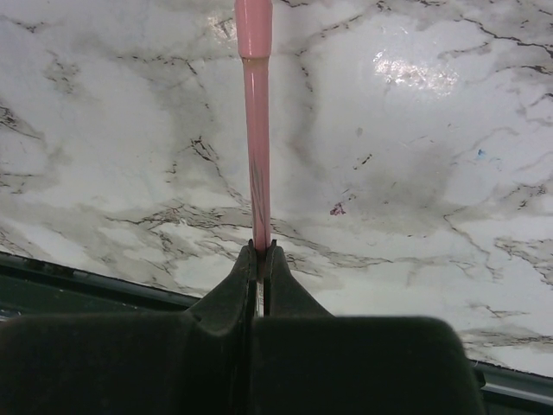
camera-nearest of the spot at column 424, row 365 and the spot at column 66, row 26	The spot at column 424, row 365
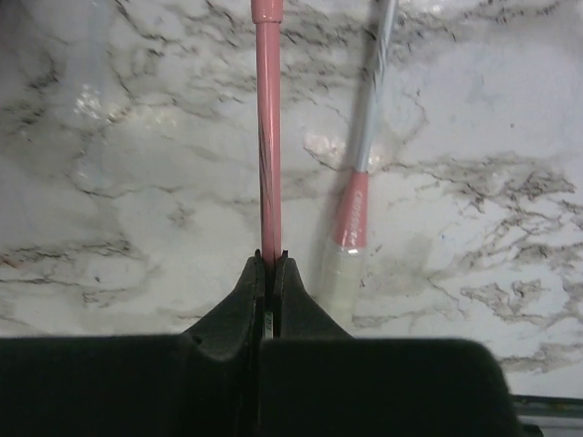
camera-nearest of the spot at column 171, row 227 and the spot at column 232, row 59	The spot at column 232, row 59
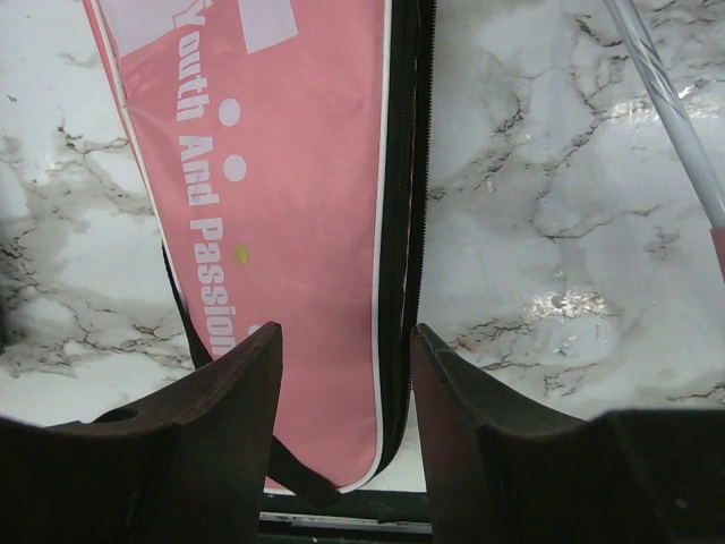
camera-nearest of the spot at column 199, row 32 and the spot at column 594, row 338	The spot at column 199, row 32
